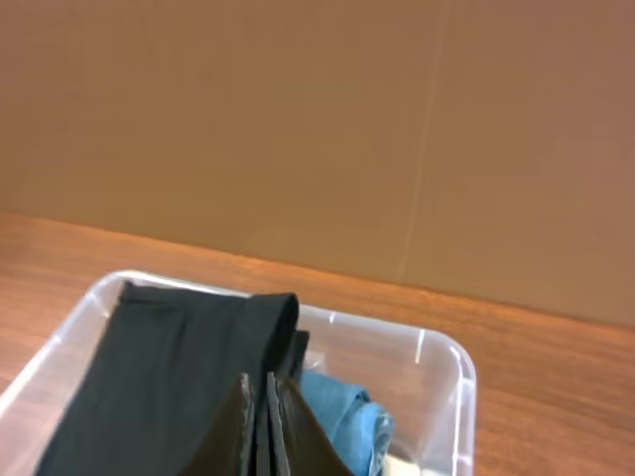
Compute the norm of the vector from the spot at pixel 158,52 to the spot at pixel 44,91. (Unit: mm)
179
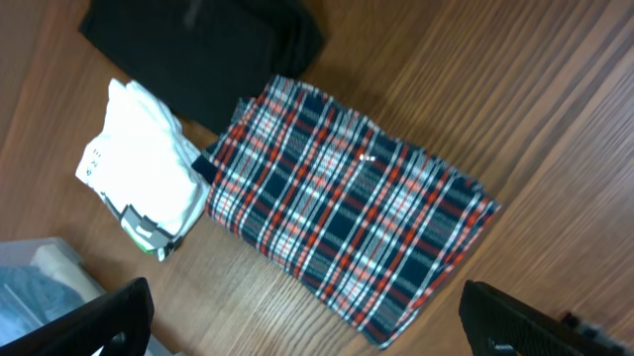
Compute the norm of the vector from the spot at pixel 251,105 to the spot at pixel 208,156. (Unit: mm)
66
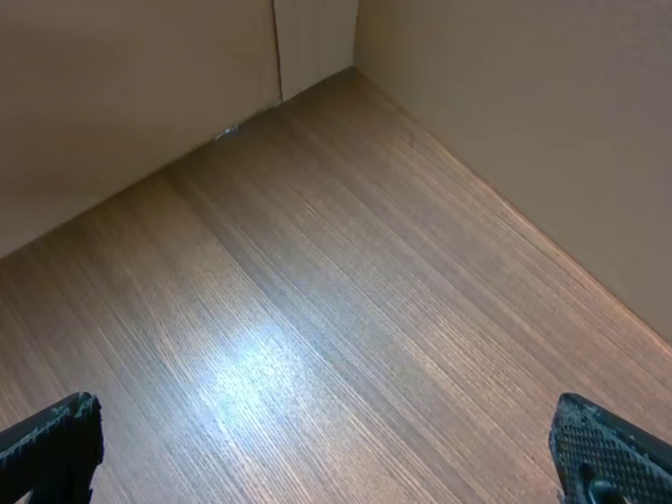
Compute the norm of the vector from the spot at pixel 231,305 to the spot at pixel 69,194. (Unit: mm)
213
